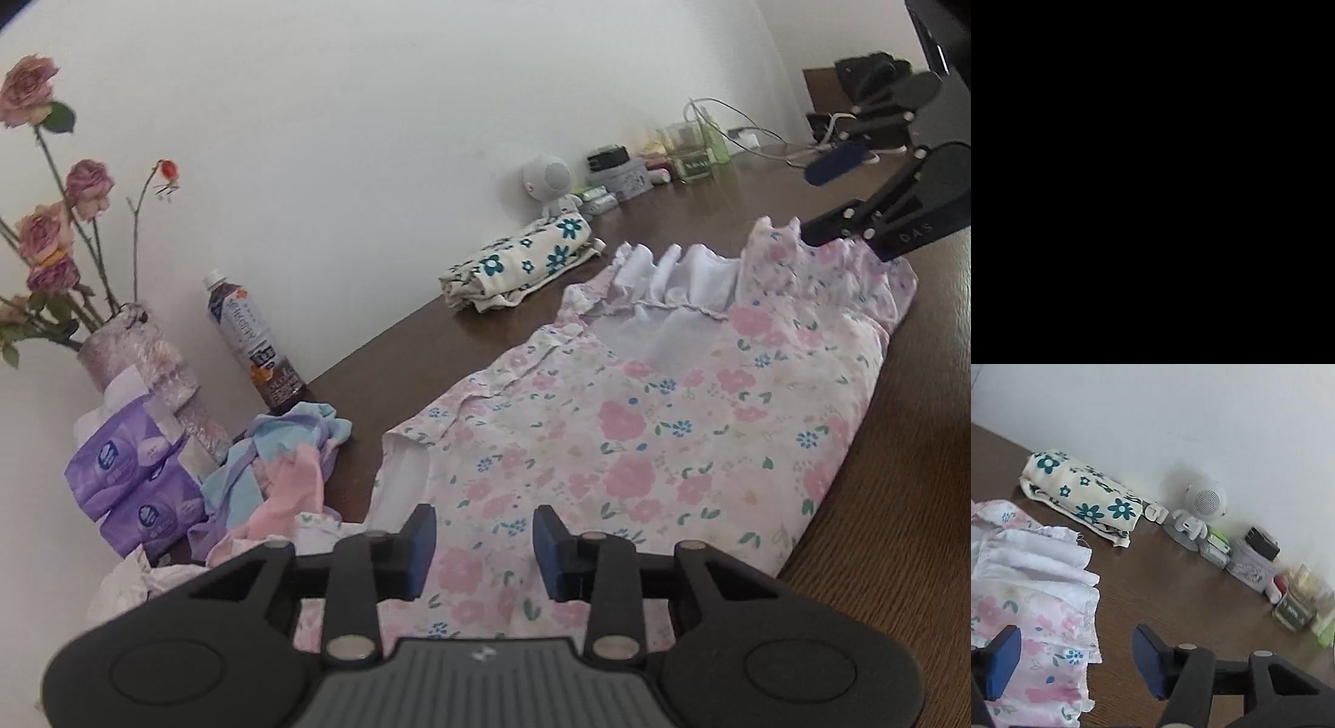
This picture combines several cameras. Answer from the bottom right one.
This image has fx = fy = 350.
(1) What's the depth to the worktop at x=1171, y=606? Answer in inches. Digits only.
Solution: 15.9
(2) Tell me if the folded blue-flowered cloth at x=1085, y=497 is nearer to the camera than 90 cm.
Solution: yes
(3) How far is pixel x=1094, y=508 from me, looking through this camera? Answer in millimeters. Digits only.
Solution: 444
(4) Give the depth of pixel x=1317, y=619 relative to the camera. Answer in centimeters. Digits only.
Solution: 64.7
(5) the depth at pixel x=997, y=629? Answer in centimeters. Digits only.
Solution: 15.4
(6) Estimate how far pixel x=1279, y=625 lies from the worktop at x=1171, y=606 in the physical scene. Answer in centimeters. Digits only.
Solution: 28.3
